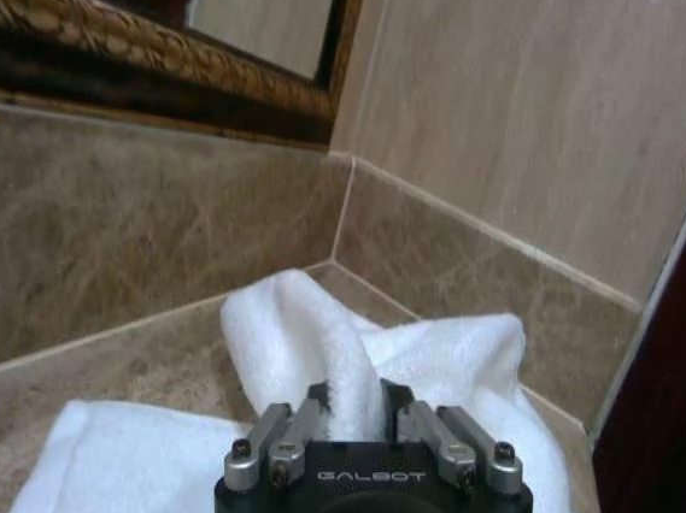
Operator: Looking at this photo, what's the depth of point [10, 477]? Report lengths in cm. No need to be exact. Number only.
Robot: 19
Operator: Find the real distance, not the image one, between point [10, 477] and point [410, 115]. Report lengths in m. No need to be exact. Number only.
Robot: 0.47
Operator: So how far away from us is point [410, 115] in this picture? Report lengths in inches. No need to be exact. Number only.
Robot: 21
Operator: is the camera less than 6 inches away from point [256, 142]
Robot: No
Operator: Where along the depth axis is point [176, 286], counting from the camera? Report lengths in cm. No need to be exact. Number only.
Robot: 34
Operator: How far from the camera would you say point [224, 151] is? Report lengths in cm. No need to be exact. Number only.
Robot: 34
